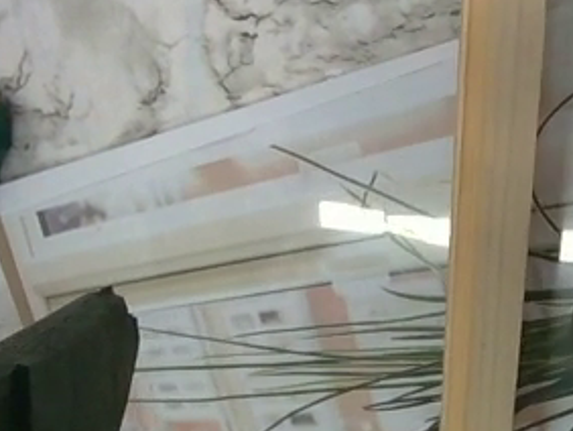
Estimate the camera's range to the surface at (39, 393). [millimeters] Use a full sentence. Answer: The range from the camera to the surface at (39, 393) is 113 mm.
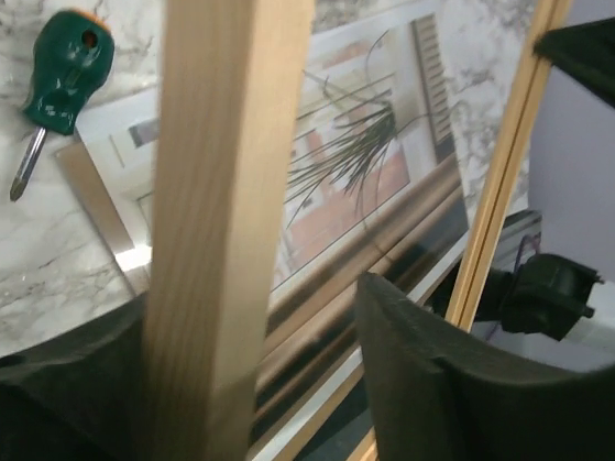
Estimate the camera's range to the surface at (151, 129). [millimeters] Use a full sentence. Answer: The range from the camera to the surface at (151, 129) is 256 mm.
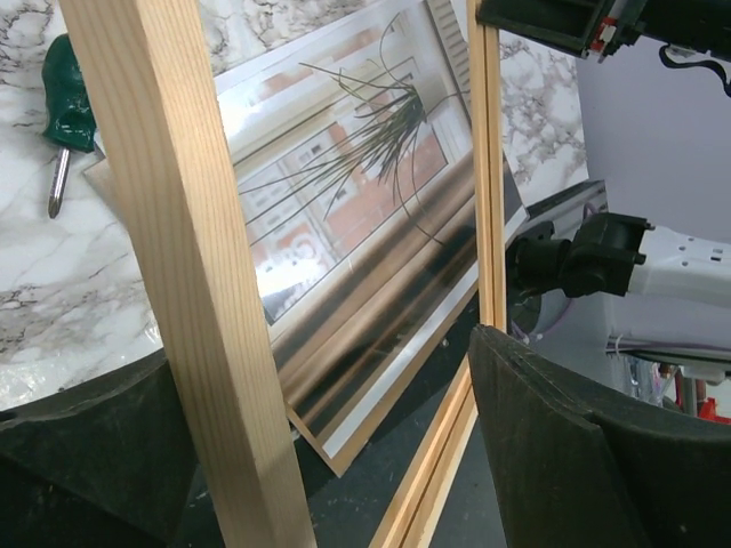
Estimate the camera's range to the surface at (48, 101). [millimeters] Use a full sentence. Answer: The range from the camera to the surface at (48, 101) is 232 mm.
